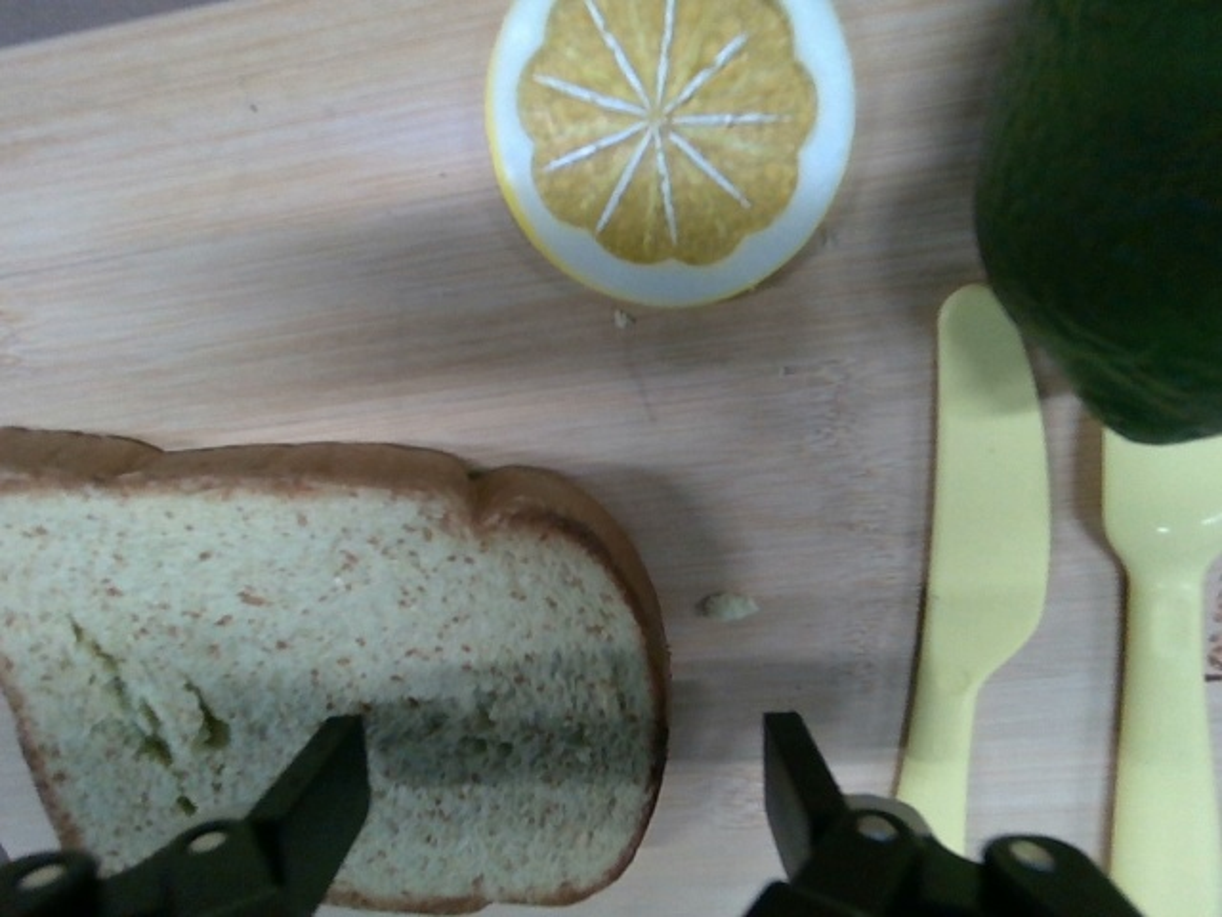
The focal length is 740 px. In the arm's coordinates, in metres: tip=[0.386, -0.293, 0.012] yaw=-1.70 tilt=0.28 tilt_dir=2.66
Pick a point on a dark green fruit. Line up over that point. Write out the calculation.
Dark green fruit: at (1108, 201)
Spot straight below the gripper: (566, 730)
Offset right in the picture ≈ 0.068 m
Offset up in the picture ≈ 0.113 m
Picture right, in the arm's axes = (cos(yaw), sin(yaw)) = (cos(-1.70), sin(-1.70)) = (-0.129, -0.992)
Picture up, in the arm's axes = (-sin(yaw), cos(yaw)) = (0.992, -0.129)
Move = offset right × picture right + offset up × picture up = 0.068 × (-0.129, -0.992) + 0.113 × (0.992, -0.129) = (0.103, -0.082) m
Goal = tip + move = (0.386, -0.293) + (0.103, -0.082) = (0.489, -0.375) m
Distance to move = √(0.103² + (-0.082)²) = 0.132 m
Lined up already (within 0.02 m)? 0.132 ≥ 0.02, so no
